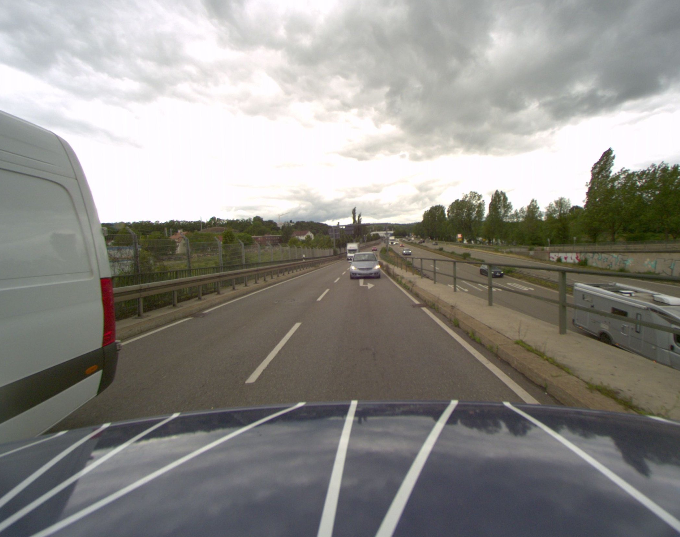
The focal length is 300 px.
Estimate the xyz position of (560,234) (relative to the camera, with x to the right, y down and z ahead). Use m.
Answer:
(54.26, -8.33, 69.55)

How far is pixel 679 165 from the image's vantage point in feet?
134

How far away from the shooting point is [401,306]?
29.1 feet

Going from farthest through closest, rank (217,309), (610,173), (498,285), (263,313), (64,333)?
(610,173), (498,285), (217,309), (263,313), (64,333)

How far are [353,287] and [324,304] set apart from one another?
13.8ft

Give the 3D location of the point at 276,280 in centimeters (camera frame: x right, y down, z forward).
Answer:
(-378, 66, 1801)

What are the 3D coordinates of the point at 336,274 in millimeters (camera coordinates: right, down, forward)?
(-235, 417, 22756)

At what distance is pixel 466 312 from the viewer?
6.83 m

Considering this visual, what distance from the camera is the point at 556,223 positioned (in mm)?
68729

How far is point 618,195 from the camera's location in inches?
1650

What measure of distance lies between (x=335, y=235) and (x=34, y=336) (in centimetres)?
6126

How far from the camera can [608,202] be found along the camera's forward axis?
46.9 m

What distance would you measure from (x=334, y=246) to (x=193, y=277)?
47.1 meters

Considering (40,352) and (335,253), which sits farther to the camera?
(335,253)

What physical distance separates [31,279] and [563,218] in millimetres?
89512

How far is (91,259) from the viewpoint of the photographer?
8.26 ft

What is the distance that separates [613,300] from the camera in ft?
45.6

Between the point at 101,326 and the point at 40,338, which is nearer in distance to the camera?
the point at 40,338

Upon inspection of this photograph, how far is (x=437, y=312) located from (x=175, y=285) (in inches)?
282

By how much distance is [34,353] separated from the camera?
2.12 m

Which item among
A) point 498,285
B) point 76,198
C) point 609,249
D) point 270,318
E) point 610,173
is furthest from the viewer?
point 610,173

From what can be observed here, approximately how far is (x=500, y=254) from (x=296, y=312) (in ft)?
232

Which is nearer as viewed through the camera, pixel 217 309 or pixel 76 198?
pixel 76 198
